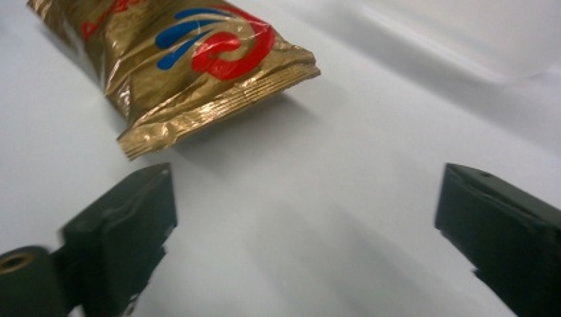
Out of pixel (48, 81) and pixel (160, 266), which is closer in?
=> Comparing pixel (48, 81) and pixel (160, 266), the smaller distance from the camera belongs to pixel (160, 266).
If I'm looking through this camera, how far away is pixel (377, 62), in cm?
=> The estimated depth of pixel (377, 62) from the camera is 18.6 cm.
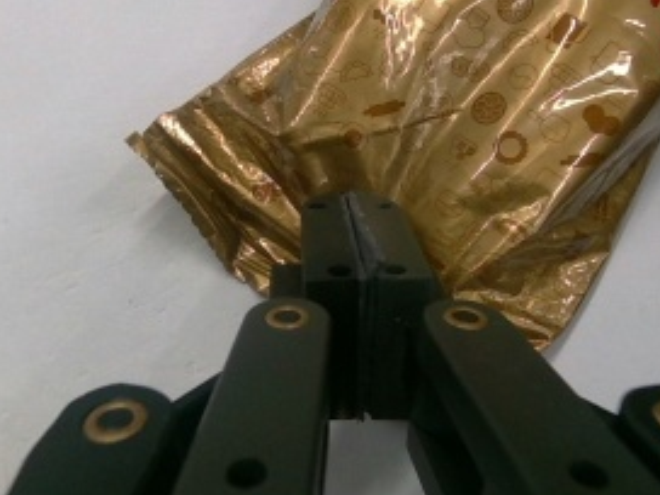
If I'm looking through this camera, how far away is pixel (457, 241), in cm?
=> The estimated depth of pixel (457, 241) from the camera is 10.2 cm.
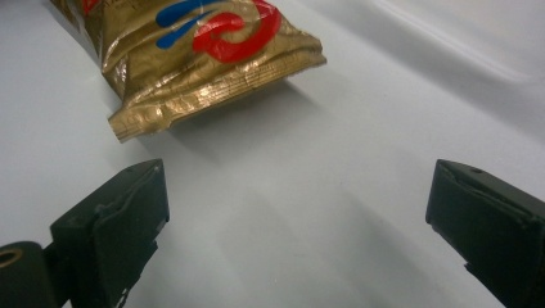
If I'm looking through this camera, how far away is pixel (72, 125), in cm?
=> The estimated depth of pixel (72, 125) from the camera is 14.9 cm.
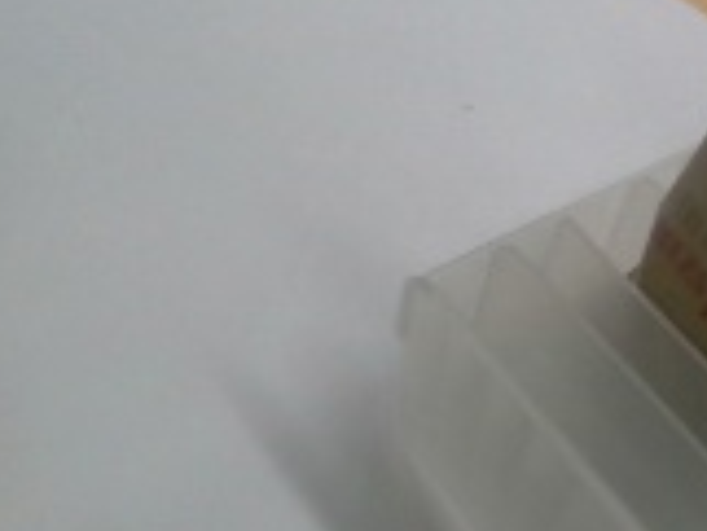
If I'm looking through this camera, how far away is pixel (76, 147), in cm?
=> The estimated depth of pixel (76, 147) from the camera is 36.0 cm.
